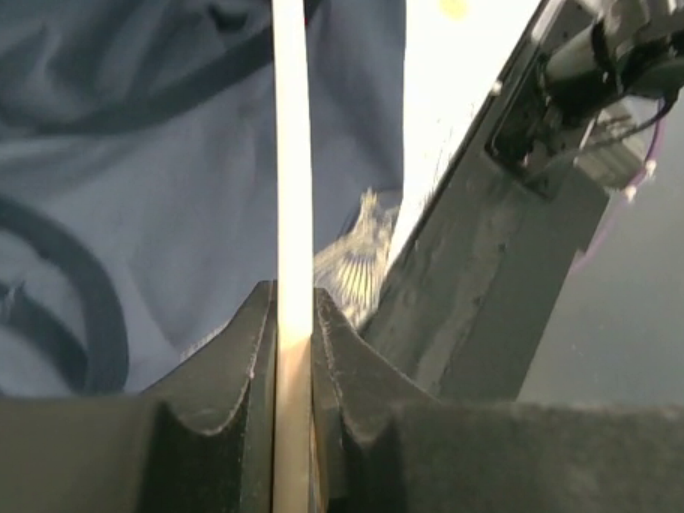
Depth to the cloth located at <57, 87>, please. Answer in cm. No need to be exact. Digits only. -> 27
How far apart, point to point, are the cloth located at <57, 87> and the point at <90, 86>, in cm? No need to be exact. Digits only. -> 2
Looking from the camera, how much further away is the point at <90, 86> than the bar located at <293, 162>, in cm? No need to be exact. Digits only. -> 16
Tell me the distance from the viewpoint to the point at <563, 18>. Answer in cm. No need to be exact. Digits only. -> 52
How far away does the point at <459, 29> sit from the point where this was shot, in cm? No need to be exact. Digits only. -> 47
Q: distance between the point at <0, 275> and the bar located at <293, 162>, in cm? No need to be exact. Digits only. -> 21
